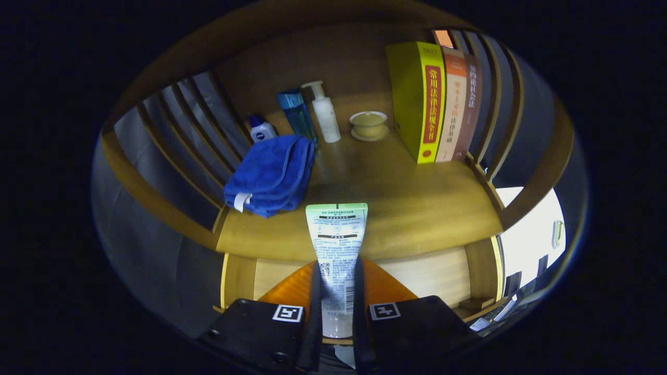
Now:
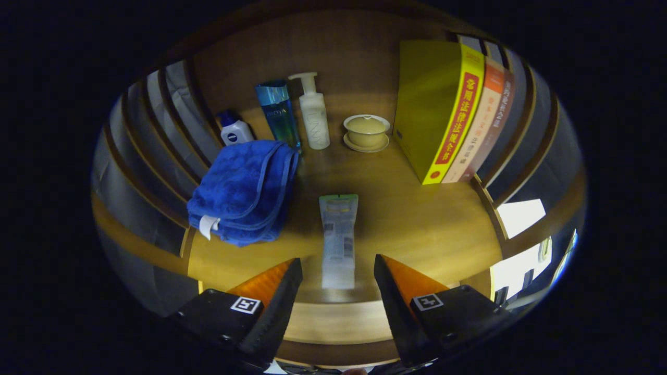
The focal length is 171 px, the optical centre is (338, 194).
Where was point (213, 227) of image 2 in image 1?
[246, 201]
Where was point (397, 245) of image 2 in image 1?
[395, 209]
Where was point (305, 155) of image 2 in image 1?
[320, 148]
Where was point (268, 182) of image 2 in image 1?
[291, 163]
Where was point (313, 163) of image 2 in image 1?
[328, 154]
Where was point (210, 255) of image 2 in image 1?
[239, 228]
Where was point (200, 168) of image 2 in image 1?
[234, 161]
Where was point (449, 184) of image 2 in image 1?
[444, 163]
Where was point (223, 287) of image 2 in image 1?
[247, 252]
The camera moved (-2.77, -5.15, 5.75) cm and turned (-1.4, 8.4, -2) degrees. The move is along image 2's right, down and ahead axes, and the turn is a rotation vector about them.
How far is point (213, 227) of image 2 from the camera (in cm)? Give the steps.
Match in image 1: (246, 201)
Lens distortion: too large to triangulate
Depth: about 18.5 cm
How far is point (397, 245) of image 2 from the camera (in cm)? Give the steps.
Match in image 1: (395, 209)
Lens distortion: too large to triangulate
Depth: about 19.7 cm
